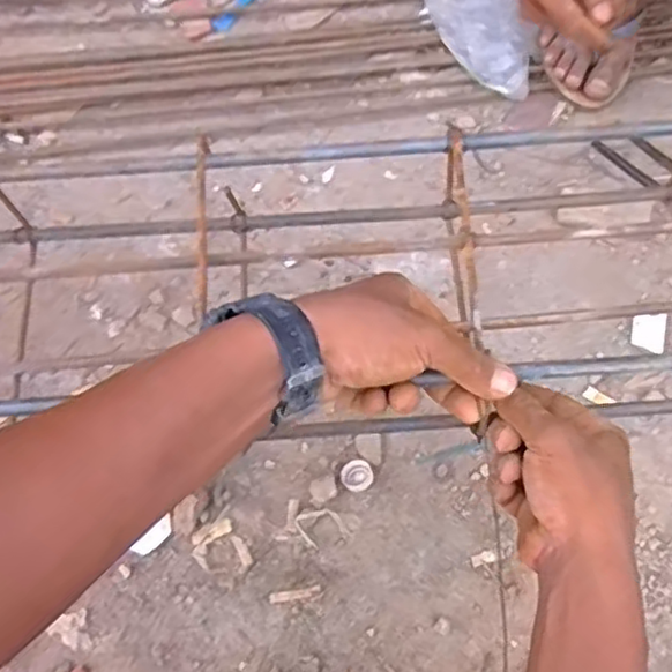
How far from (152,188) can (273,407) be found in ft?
1.78

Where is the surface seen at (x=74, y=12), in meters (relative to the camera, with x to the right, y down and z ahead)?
(-0.316, -0.393, 0.975)

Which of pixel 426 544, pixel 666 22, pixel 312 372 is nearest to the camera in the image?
pixel 312 372

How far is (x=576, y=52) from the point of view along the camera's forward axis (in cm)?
83.0

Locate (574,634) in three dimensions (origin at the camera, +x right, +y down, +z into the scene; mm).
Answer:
(121, 152, 355)

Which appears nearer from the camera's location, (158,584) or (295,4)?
(158,584)

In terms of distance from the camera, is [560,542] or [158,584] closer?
[560,542]

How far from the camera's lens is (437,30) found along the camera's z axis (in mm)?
899

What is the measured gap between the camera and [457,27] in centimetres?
87.1

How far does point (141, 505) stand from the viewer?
32.8cm

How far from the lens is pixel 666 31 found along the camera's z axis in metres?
0.87

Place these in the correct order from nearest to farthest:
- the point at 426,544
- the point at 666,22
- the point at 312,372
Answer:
the point at 312,372, the point at 426,544, the point at 666,22

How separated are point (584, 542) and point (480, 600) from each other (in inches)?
11.22

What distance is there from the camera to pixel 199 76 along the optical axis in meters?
0.92

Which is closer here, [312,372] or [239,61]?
[312,372]

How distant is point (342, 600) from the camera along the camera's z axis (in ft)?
2.11

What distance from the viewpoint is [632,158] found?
818mm

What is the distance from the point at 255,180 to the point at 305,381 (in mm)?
536

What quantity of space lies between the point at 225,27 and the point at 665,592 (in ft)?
2.68

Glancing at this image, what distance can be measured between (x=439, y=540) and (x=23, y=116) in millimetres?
678

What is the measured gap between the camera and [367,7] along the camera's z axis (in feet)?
3.09

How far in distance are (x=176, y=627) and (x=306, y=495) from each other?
160mm

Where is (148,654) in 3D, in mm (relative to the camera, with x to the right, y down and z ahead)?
(-160, 277, 639)
